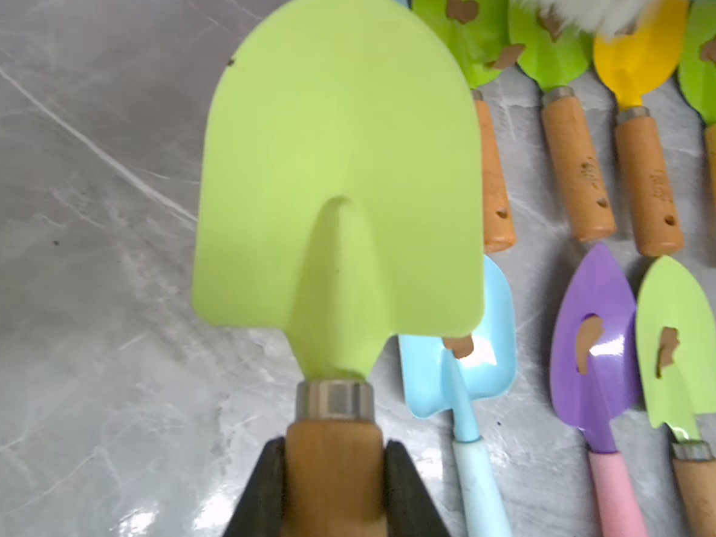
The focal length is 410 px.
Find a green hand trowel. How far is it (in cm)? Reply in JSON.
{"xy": [340, 224], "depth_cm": 10.2}
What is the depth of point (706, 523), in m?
0.234
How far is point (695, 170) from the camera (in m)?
0.283
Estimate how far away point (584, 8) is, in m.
0.110
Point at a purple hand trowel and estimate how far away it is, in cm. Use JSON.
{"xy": [594, 351], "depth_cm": 24.9}
